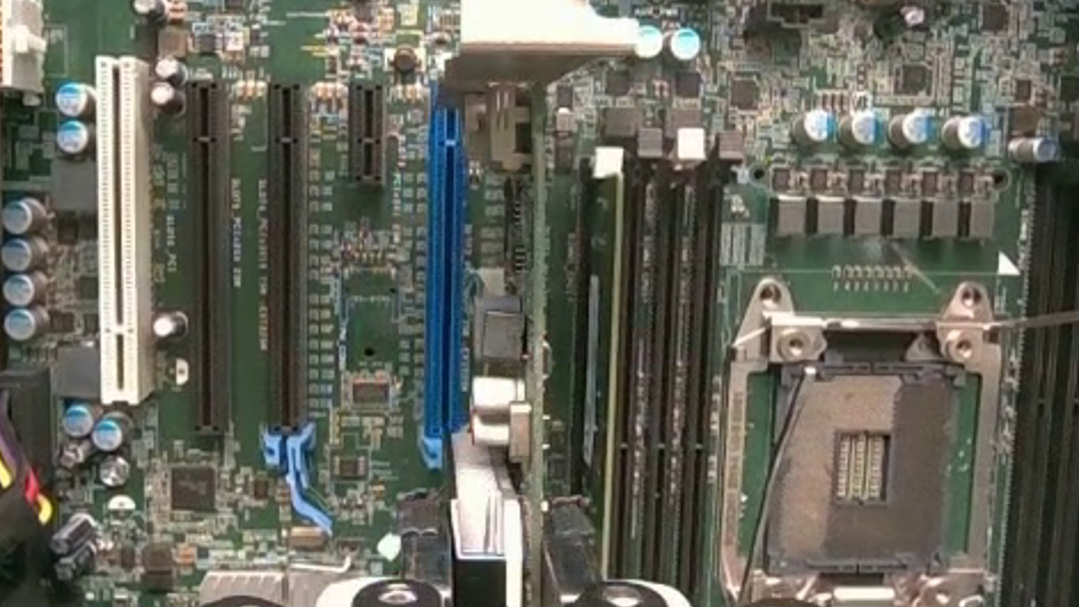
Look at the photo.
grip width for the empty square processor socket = 3.1 inches
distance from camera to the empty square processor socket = 9.7 inches
